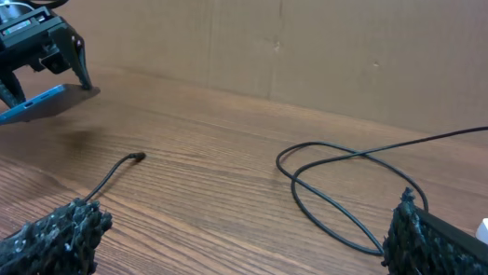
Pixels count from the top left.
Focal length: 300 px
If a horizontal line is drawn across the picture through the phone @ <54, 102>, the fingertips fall below it.
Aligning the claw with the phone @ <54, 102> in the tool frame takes 0.21 m left and 0.06 m down.
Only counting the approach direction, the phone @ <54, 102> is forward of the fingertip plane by 0.23 m.
